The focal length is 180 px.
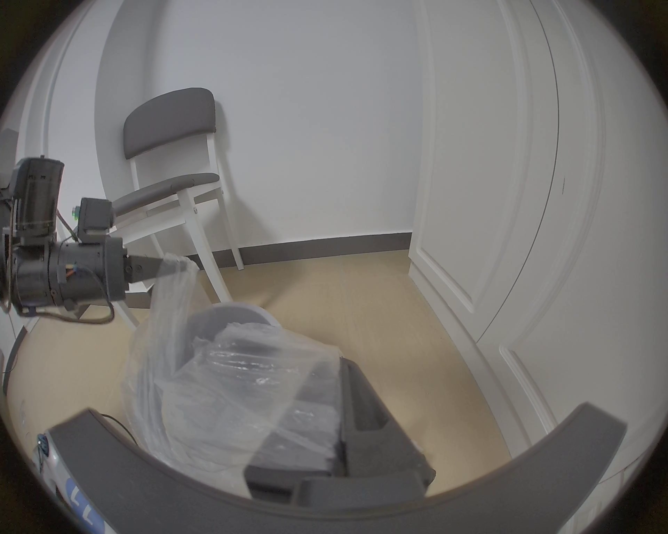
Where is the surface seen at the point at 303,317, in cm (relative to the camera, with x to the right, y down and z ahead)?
(-9.4, 15.2, 54.5)

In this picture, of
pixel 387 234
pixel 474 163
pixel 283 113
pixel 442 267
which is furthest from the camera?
pixel 387 234

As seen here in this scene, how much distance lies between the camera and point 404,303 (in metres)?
0.572

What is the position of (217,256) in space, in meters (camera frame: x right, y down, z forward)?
(-0.567, -0.060, 0.779)

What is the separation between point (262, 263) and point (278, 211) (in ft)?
0.876

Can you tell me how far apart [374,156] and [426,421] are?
841 mm

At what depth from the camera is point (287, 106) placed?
1.626 feet

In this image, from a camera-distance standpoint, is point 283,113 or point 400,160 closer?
point 283,113

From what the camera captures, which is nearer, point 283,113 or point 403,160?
point 283,113

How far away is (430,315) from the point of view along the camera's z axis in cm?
51.9

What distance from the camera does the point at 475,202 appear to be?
0.297 metres

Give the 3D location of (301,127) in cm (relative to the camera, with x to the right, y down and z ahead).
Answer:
(-11.7, -51.7, 54.7)

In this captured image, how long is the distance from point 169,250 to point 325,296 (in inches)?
33.06

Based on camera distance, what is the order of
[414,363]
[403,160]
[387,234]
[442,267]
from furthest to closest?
[387,234]
[403,160]
[442,267]
[414,363]

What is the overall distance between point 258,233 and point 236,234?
10.4cm

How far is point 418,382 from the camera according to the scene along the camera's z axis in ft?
1.150

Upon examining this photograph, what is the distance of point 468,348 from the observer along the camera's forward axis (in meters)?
0.355

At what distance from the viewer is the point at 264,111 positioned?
494 millimetres

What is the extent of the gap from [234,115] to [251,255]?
0.599 meters

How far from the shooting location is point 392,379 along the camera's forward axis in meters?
0.366

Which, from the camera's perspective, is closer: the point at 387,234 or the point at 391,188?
the point at 391,188

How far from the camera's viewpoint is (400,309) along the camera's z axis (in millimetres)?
552

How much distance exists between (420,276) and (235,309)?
580mm
